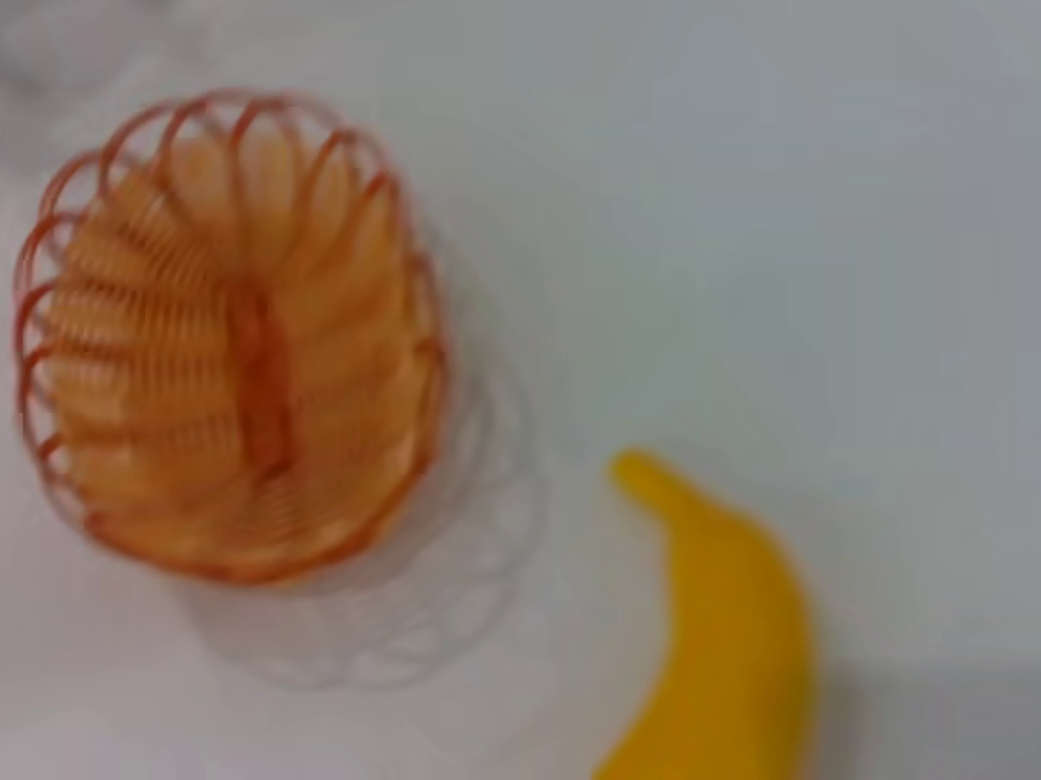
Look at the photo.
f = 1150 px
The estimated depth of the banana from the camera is 28.7 centimeters.
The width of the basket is 13.5 centimeters.
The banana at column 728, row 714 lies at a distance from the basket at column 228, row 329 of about 19.3 centimeters.
